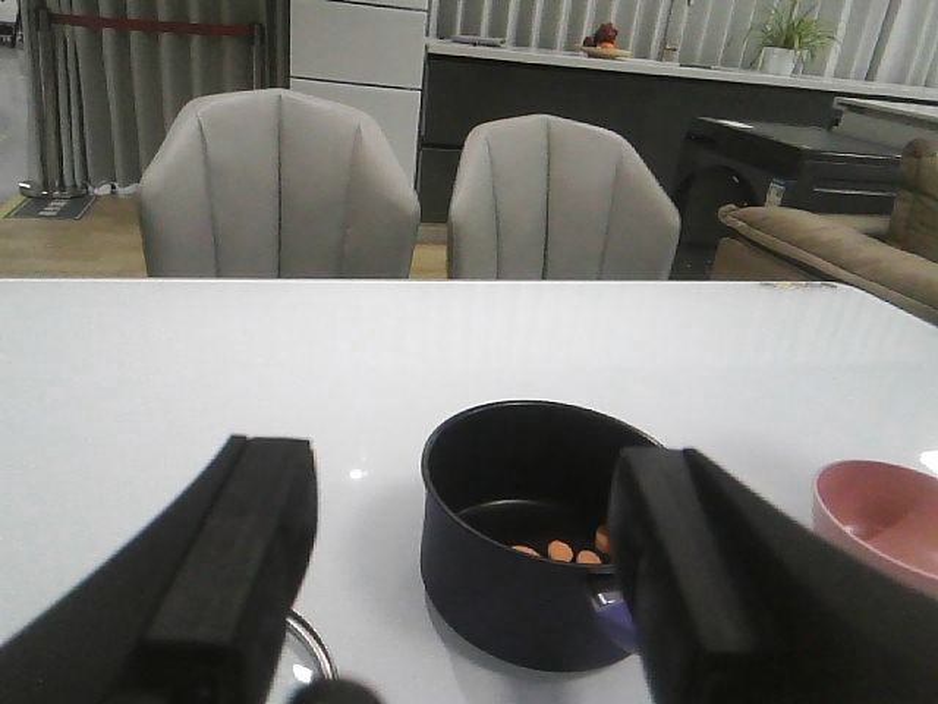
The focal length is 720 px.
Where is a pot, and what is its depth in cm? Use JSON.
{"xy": [516, 470], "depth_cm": 52.7}
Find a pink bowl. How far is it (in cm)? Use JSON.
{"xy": [874, 506], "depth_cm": 53.6}
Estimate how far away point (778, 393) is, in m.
0.768
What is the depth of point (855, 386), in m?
0.803
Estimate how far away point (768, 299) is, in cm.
103.8
